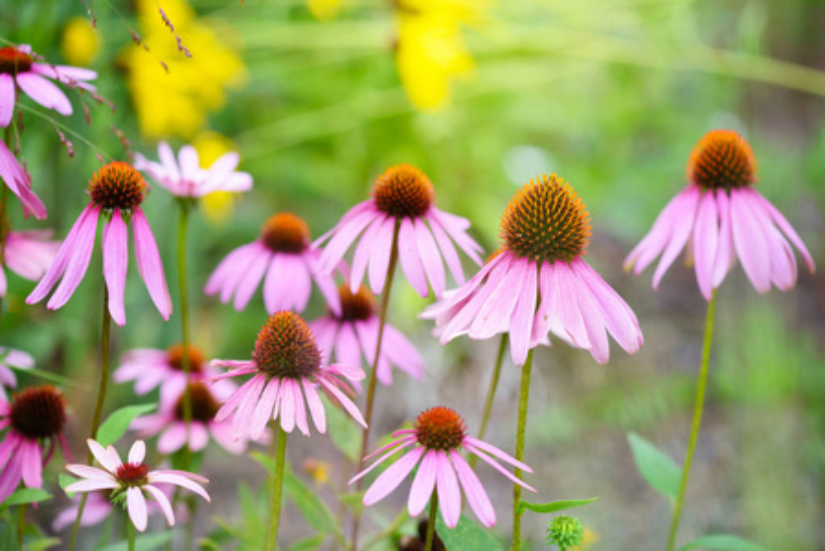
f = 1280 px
Does the pink coneflower petal at (116, 265) lie beyond 60 centimetres of the camera? (yes/no) -> no
depth of the flower center disc at (546, 221)
In centimetres, please. -> 50.8
please estimate depth for the green leaf at (553, 506)
In centimetres, please. -> 47.7
Work out how far the surface at (364, 219) is from the camera's viewpoint. In centimetres, please. -> 58.0
The surface at (706, 252) is how far from the camera? In centimetres, please. -> 56.9
Give me the depth of the surface at (756, 219). In centimetres, please. -> 57.9
How much distance separates the camera from the surface at (164, 377)? In centimetres, please. -> 68.4
How much is the distance from the flower center disc at (546, 221) to the pink coneflower petal at (116, 265)? In centimetres, please. -> 16.8
